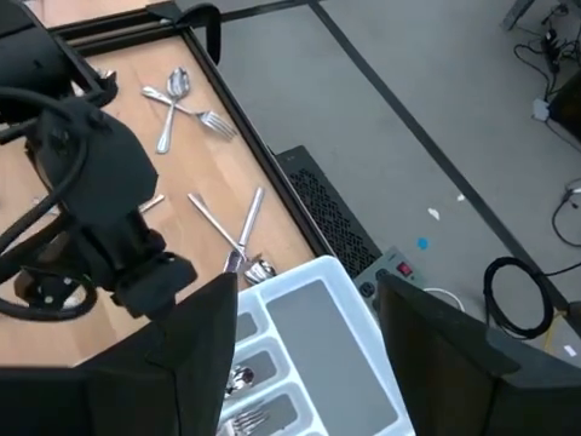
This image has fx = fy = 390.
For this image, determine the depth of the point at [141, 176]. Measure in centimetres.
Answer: Close to 25.3 centimetres.
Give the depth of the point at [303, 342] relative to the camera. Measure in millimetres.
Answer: The depth is 528 millimetres.
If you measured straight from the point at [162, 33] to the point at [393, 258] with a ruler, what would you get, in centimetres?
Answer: Just about 68.0 centimetres.
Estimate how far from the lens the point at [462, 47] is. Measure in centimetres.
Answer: About 243.2 centimetres.
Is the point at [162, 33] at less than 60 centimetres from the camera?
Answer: nope
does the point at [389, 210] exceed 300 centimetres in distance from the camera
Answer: nope
